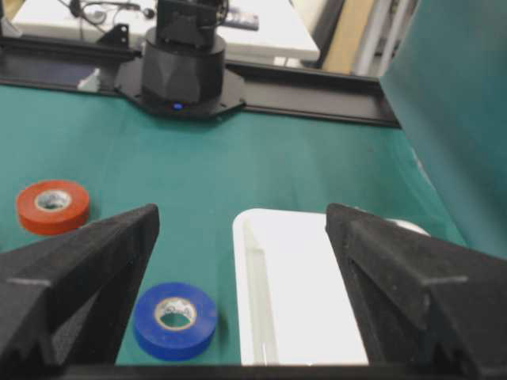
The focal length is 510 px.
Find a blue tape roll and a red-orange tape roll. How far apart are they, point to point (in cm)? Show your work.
Blue tape roll: at (166, 342), depth: about 42.5 cm
Red-orange tape roll: at (53, 207), depth: about 53.9 cm
Difference across the image: about 17.5 cm
Depth difference = 53.9 - 42.5 = 11.4 cm
Distance = sqrt(difference across the image^2 + depth difference^2) = sqrt(17.5^2 + 11.4^2) = 20.9 cm
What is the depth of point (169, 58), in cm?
71.6
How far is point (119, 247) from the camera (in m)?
0.12
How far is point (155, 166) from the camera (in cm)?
65.0
